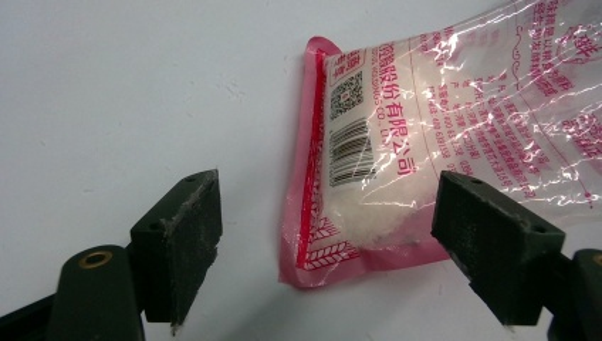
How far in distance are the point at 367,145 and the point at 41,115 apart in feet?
0.599

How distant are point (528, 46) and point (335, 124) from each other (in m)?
0.089

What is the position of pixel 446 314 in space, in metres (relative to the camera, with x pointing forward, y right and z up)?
(0.145, 0.069, -0.068)

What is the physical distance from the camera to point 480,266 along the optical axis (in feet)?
0.254

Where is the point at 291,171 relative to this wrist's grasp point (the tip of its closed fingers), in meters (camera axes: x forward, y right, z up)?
(0.059, -0.015, 0.007)

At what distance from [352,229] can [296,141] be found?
0.072 m

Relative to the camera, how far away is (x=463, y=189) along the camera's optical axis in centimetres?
8.3

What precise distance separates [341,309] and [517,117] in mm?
112

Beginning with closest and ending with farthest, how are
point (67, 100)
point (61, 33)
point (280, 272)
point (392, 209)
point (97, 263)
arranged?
point (97, 263) → point (392, 209) → point (280, 272) → point (67, 100) → point (61, 33)

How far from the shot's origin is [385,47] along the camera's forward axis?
150 millimetres

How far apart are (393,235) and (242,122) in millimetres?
110

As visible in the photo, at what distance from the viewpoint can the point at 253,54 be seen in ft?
0.716

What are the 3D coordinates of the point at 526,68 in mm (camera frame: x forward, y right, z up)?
(130, 96, 43)

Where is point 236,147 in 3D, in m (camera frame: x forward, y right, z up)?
(0.177, -0.037, 0.013)

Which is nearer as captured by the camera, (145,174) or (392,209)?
(392,209)

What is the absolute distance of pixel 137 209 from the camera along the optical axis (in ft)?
0.501

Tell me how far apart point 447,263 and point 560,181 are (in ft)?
0.210

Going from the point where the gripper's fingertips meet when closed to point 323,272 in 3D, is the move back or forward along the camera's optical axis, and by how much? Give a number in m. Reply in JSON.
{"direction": "forward", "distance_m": 0.020}

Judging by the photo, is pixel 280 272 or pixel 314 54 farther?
pixel 314 54

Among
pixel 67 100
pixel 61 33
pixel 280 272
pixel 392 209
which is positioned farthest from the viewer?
pixel 61 33

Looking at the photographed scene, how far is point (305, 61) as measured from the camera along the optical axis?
0.210 metres

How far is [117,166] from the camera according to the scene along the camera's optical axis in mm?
163

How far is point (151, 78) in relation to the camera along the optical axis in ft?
0.642

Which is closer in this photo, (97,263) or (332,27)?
(97,263)

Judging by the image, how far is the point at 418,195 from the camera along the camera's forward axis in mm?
125

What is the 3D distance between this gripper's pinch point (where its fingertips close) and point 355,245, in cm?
3.2

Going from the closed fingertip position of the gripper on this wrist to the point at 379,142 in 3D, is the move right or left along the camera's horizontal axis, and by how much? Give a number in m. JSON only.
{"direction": "right", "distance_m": 0.024}
